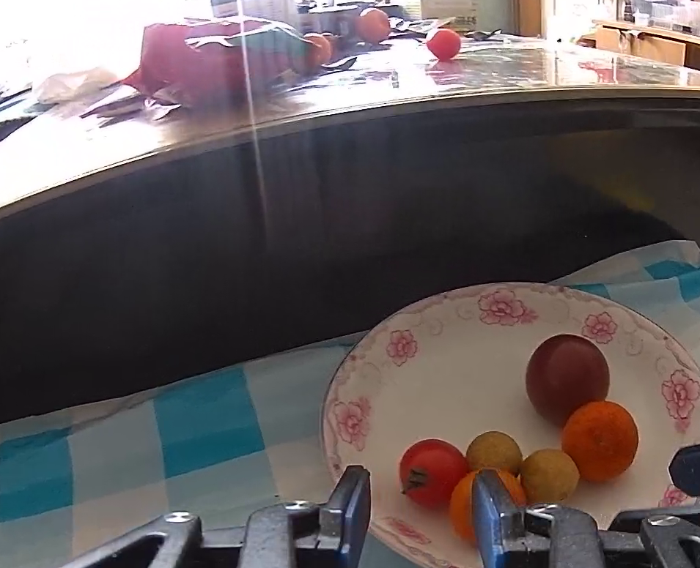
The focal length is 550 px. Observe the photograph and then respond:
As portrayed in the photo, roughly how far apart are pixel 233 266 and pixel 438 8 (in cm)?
61.2

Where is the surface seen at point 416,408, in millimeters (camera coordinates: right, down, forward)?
(32, 60, 256)

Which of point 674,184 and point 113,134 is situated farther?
point 674,184

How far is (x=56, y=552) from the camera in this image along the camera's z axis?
0.699ft

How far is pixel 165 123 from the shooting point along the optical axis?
29.4 cm

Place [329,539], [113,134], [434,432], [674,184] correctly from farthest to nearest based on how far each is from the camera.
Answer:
[674,184] → [113,134] → [434,432] → [329,539]

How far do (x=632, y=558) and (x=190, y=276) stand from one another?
0.239 m

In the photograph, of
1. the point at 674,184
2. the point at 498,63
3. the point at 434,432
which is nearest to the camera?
the point at 434,432

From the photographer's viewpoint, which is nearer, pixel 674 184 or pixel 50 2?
pixel 674 184

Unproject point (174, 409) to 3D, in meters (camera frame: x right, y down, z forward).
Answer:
(-0.096, 0.065, 0.278)

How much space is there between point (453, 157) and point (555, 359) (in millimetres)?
116

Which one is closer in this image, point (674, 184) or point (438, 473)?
point (438, 473)

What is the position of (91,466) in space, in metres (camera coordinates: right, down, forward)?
(-0.140, 0.091, 0.255)

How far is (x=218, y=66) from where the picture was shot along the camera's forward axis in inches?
11.30

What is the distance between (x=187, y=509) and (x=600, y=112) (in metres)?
0.302

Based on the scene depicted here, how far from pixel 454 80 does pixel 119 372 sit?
0.818ft

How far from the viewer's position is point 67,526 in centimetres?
22.6

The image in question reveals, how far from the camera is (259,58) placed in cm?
29.8

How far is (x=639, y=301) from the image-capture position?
30.1cm

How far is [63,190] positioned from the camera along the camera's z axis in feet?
0.732

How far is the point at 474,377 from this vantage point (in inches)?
10.61

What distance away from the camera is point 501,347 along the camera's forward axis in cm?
28.1

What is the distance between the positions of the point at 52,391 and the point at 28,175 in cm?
12.3
